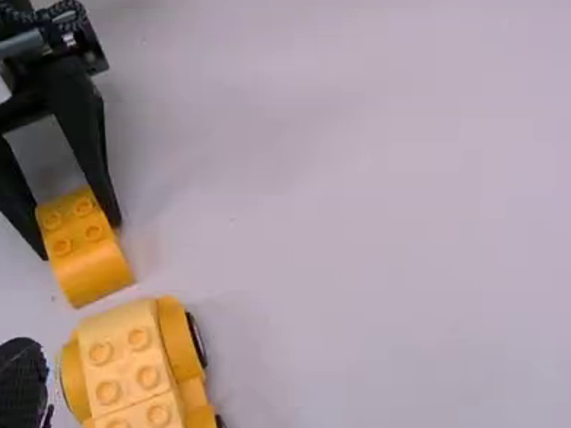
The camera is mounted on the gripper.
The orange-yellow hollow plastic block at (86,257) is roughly 0.03 meters across.
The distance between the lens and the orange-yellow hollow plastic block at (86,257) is 0.28 meters.
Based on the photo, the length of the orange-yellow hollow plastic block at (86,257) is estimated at 0.06 meters.
